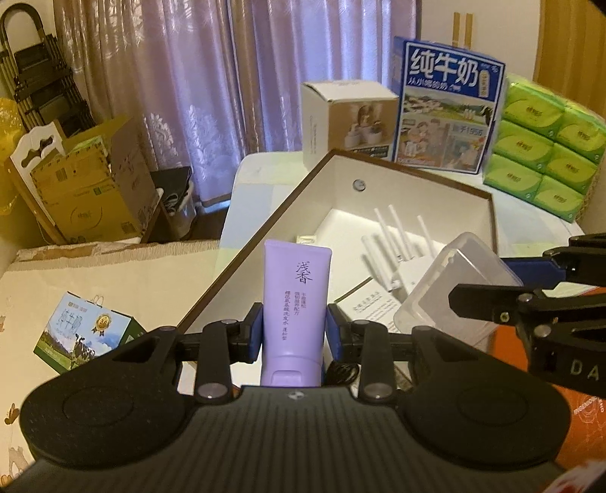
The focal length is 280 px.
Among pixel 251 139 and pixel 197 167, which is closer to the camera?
pixel 251 139

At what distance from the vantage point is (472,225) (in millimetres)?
357

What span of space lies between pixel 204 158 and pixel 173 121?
0.284 metres

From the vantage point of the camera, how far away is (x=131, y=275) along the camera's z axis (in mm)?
753

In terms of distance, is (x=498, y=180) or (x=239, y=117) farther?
(x=239, y=117)

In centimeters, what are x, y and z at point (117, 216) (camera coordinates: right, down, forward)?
(-63.8, -8.4, 86.2)

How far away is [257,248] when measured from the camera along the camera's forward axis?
288 mm

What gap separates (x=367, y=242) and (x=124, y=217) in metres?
0.854

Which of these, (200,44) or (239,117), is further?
(239,117)

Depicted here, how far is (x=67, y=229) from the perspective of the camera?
84.7 centimetres

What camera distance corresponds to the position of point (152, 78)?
1142mm

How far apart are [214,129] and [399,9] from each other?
1.149m

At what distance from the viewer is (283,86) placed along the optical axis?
1237mm

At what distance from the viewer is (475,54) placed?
368 millimetres

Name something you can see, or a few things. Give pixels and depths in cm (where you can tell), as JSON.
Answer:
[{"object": "white router", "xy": [409, 262], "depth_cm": 32.8}, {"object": "green tissue packs", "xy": [545, 152]}, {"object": "brown box", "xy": [424, 190], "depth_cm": 36.9}, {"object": "upright purple tube", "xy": [295, 300], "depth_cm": 14.8}, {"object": "printed leaflet", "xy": [364, 303], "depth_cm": 30.7}]

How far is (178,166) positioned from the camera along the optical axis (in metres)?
1.562

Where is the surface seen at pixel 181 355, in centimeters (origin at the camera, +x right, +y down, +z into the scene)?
(-4.1, 4.1, 8.9)

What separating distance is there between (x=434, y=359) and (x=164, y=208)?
1374 mm
